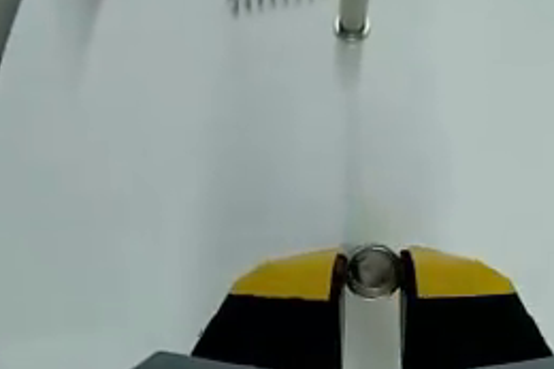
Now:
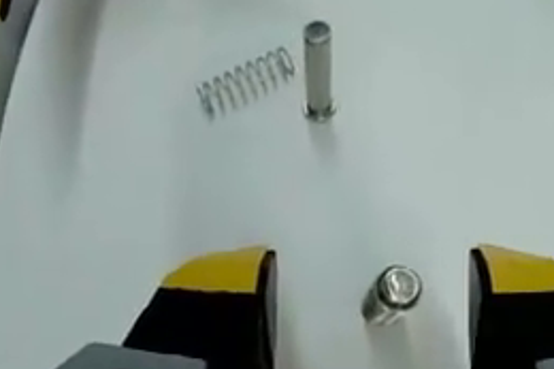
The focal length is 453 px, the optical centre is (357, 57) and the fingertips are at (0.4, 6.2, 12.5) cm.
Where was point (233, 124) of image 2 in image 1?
[257, 26]
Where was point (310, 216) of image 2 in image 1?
[315, 143]
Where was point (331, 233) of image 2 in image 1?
[333, 167]
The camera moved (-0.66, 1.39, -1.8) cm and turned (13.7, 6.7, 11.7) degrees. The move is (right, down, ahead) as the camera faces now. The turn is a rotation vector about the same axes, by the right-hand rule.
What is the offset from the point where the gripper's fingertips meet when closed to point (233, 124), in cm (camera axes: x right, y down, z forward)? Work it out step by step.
In image 1: (257, 26)
Lens distortion: small
Without the rotation = (257, 26) rotated by (-13.7, -6.7, -11.7) degrees = (204, 163)
Disparity in y = 163 - 124 = 39 px
Pixels from centre = 163 - 57 = 106 px
Depth = (focal length × move down - pixels from centre × move ahead) / disparity = (453 × 1.39 - 106 × (-1.8)) / 39 = (629.67 - (-190.8)) / 39 = 820.47 / 39 = 21.0 cm
Right of the camera ≈ -6.0 cm
Down from the camera ≈ 3.3 cm
Offset = (right, down, depth) - fingertips = (-6.0, 3.3, 21.0) - (0.4, 6.2, 12.5) = (-6.4, -2.9, 8.5) cm
Between the fingers? no
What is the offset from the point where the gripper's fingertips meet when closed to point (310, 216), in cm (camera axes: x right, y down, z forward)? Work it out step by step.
In image 1: (315, 143)
Lens distortion: too large to triangulate
Depth by eye ≈ 19.3 cm
Right of the camera ≈ -2.1 cm
Down from the camera ≈ 7.1 cm
Offset = (right, down, depth) - fingertips = (-2.1, 7.1, 19.3) - (0.4, 6.2, 12.5) = (-2.5, 0.9, 6.8) cm
Between the fingers? no
